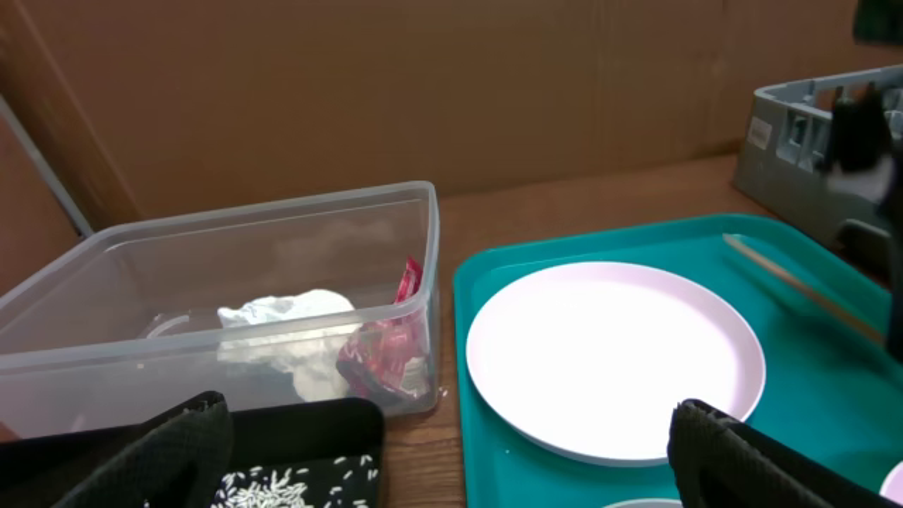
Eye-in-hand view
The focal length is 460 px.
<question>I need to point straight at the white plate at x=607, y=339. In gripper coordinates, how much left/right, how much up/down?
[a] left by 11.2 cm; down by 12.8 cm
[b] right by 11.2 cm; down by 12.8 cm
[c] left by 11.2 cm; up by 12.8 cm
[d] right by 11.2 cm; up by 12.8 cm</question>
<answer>b</answer>
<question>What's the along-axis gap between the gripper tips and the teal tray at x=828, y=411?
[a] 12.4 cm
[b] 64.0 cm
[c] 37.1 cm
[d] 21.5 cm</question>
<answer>a</answer>
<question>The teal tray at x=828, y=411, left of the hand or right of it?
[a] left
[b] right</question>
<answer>b</answer>
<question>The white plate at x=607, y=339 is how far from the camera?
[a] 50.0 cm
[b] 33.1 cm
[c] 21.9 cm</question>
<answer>b</answer>
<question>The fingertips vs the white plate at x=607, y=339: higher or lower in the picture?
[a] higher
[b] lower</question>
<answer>b</answer>
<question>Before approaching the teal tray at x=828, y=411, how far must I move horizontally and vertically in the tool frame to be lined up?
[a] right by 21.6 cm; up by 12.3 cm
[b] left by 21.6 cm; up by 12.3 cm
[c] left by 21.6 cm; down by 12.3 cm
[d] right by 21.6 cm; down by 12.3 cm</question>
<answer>d</answer>
